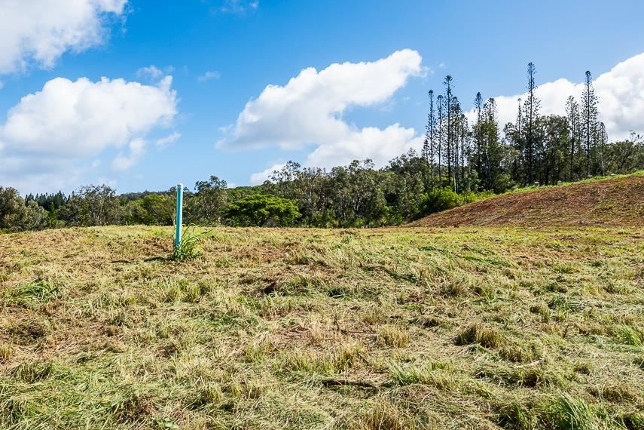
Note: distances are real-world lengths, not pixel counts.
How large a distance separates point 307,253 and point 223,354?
4.60 m

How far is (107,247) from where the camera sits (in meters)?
11.0

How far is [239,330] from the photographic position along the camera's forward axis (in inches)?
231

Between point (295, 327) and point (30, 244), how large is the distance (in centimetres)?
911

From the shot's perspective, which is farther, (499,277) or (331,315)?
(499,277)

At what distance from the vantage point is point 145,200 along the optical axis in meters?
65.8

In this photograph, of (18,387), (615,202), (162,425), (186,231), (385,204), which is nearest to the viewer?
(162,425)

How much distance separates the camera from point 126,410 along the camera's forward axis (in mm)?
3818

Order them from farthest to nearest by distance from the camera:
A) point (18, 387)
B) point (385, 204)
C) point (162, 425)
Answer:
point (385, 204), point (18, 387), point (162, 425)

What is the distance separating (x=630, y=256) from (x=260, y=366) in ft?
31.7

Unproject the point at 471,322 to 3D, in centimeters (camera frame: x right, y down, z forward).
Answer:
(182, 138, 628)

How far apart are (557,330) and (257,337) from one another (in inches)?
139

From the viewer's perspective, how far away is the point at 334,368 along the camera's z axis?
4710 mm

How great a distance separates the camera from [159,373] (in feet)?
15.0

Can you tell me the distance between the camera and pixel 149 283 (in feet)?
25.3

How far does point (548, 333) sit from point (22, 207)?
58.2 m

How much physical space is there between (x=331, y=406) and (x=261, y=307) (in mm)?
2961

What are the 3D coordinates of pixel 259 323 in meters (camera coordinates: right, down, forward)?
(-0.85, 1.40, 6.07)

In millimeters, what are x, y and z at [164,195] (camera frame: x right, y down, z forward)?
(-26003, -2718, 76077)

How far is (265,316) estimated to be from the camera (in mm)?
6470

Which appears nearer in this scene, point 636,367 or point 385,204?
point 636,367

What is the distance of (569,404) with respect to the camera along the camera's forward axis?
3.58 m

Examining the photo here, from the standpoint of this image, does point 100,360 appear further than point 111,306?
No
